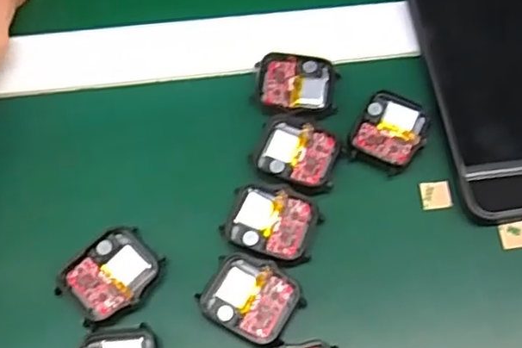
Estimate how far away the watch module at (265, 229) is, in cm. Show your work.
Endpoints: (221, 227), (309, 256)
Actual span: about 4.8 cm
Apparent span = sqrt((309 - 221)^2 + (256 - 227)^2) = 93 px
Focal length: about 630 px
Distance from the camera = focal length * actual span / apparent span = 630 * 4.8 / 93 = 32.5 cm
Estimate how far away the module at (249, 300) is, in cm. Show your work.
Endpoints: (215, 273), (287, 324)
Actual span: about 4.3 cm
Apparent span = sqrt((287 - 215)^2 + (324 - 273)^2) = 88 px
Distance from the camera = focal length * actual span / apparent span = 630 * 4.3 / 88 = 30.8 cm
